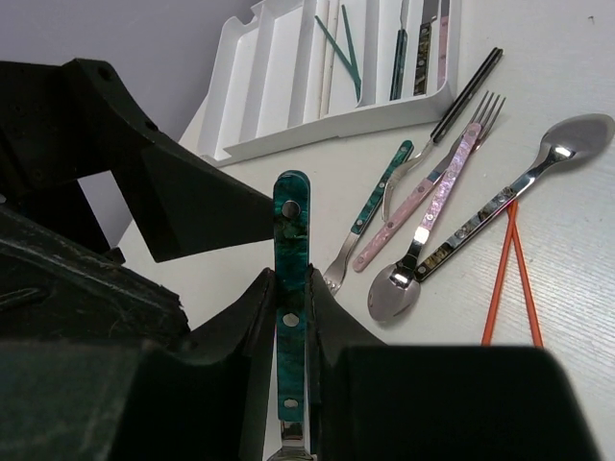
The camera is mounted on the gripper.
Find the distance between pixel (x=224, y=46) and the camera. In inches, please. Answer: 24.4in.
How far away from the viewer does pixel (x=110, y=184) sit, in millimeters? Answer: 623mm.
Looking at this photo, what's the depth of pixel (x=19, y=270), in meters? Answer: 0.090m.
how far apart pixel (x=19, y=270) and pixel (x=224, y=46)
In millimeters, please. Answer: 624mm.
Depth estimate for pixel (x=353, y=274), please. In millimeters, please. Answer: 389mm.
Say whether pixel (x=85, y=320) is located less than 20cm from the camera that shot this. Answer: Yes.
